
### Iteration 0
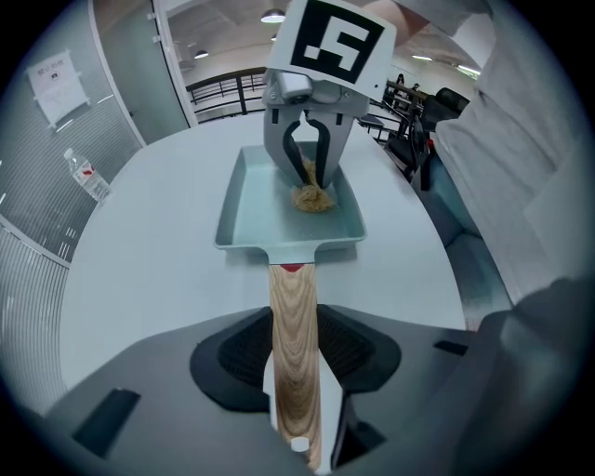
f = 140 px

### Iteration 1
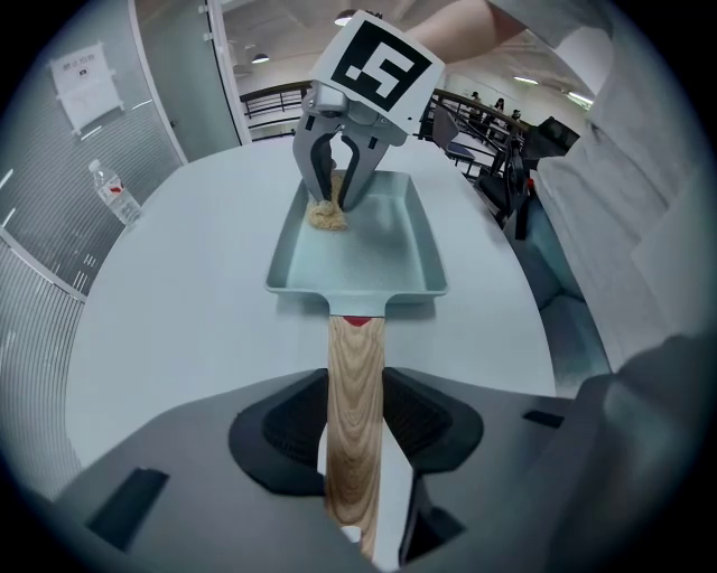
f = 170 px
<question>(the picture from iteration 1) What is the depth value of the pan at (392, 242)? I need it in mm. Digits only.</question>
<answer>202</answer>
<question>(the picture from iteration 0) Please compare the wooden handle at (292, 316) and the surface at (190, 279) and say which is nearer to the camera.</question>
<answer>wooden handle at (292, 316)</answer>
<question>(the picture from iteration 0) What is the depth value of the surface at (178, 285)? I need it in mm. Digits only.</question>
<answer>139</answer>
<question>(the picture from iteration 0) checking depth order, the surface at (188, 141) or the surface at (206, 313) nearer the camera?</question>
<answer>surface at (206, 313)</answer>
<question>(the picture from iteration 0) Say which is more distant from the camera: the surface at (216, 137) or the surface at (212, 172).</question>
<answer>surface at (216, 137)</answer>
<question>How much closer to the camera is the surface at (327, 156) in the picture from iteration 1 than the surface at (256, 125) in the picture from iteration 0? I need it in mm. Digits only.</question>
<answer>145</answer>
